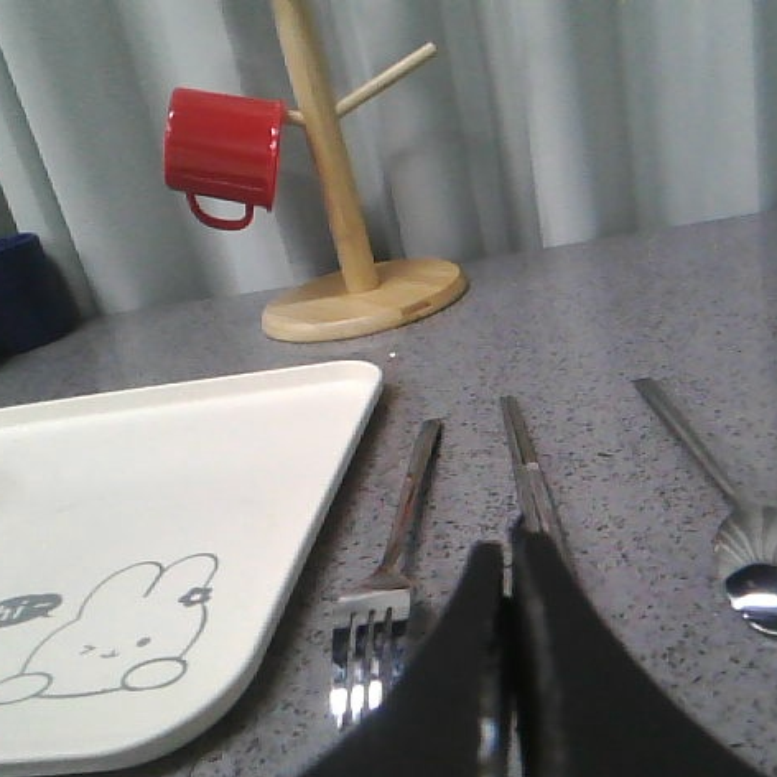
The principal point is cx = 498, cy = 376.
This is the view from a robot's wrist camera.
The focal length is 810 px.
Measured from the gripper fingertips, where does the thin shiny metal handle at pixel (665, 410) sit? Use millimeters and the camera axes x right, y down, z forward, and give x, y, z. 70, -17, 235
